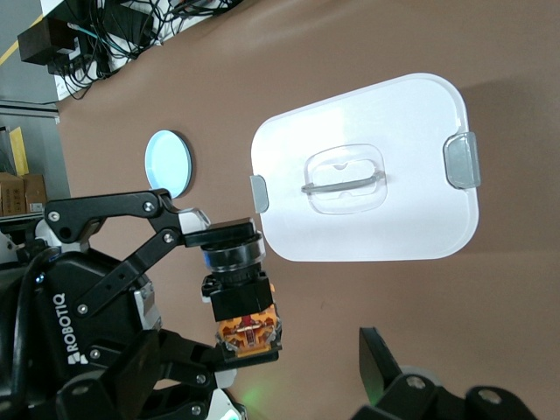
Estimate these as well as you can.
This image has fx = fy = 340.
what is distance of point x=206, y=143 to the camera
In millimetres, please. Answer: 836 millimetres
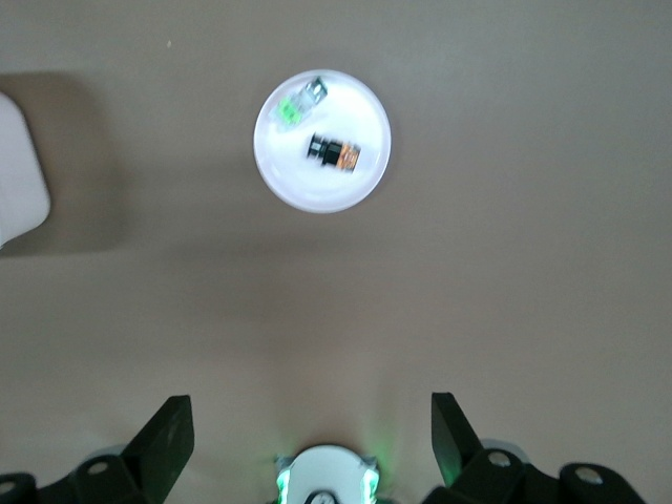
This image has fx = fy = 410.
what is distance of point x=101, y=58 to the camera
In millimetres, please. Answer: 535 millimetres
